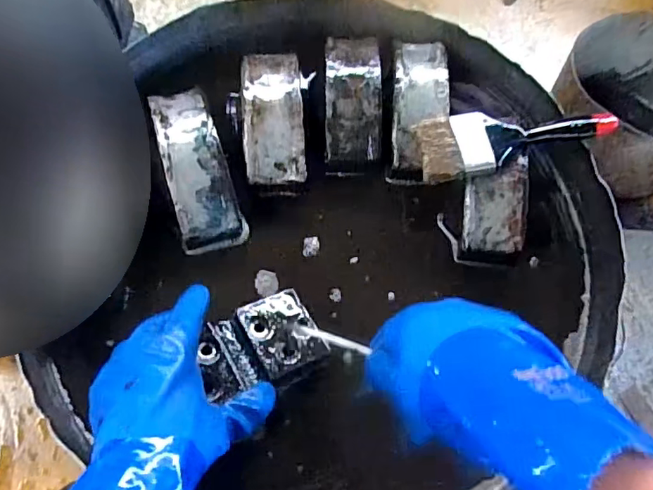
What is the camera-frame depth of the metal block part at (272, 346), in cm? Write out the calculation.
Edges: (201, 375), (314, 322)
Physical span across the view ≈ 11.0 cm
Span in the image = √((314 − 201)² + (375 − 322)²) = 125 px
Focal length ≈ 530 px
Distance = focal length × physical span ÷ span in the image = 530 × 11.0 ÷ 125 = 46.6 cm
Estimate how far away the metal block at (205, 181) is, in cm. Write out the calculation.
Edges: (177, 93), (218, 250)
Physical span across the view ≈ 16.9 cm
Span in the image = √((218 − 177)² + (250 − 93)²) = 162 px
Distance = focal length × physical span ÷ span in the image = 530 × 16.9 ÷ 162 = 55.3 cm
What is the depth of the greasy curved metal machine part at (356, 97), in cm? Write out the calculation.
Edges: (354, 39), (353, 174)
Physical span across the view ≈ 14.7 cm
Span in the image = √((354 − 353)² + (174 − 39)²) = 135 px
Distance = focal length × physical span ÷ span in the image = 530 × 14.7 ÷ 135 = 57.7 cm
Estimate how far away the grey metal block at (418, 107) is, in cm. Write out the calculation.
Edges: (422, 43), (416, 182)
Physical span across the view ≈ 15.2 cm
Span in the image = √((422 − 416)² + (182 − 43)²) = 139 px
Distance = focal length × physical span ÷ span in the image = 530 × 15.2 ÷ 139 = 58.0 cm
